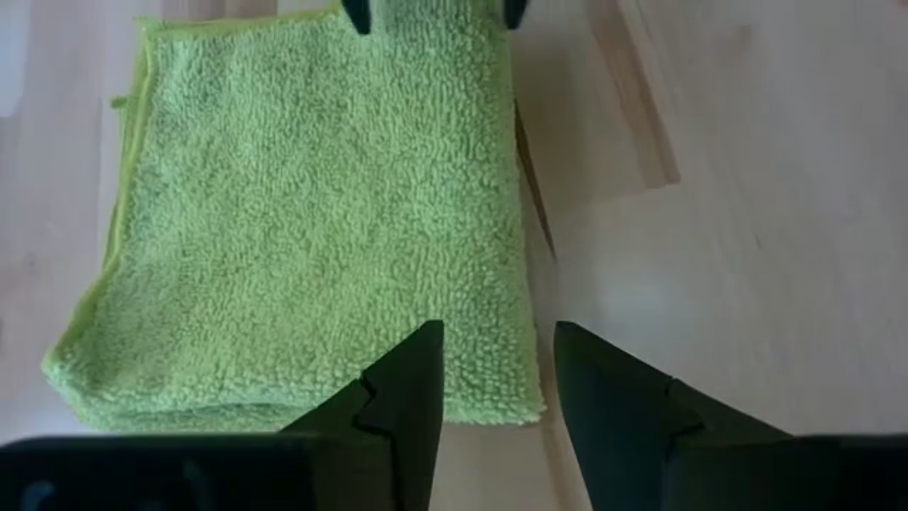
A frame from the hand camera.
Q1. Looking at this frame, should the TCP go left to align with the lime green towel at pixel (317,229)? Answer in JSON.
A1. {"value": true}

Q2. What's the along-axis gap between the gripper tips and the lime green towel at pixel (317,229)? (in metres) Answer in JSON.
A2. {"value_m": 0.045}

